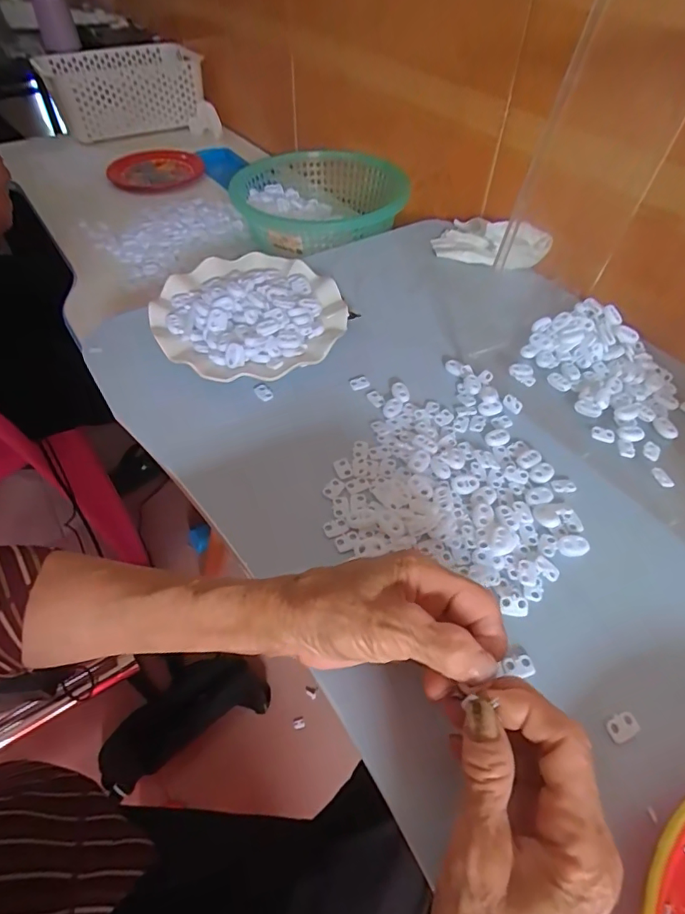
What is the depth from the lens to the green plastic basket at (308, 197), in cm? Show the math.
Edge pixels: (236, 210), (409, 180)
Actual span across the line of sight ≈ 24.6 cm
Apparent span = √((409 − 236)² + (210 − 180)²) = 176 px
Focal length ≈ 490 px
Distance = focal length × actual span / apparent span = 490 × 24.6 / 176 = 68.5 cm
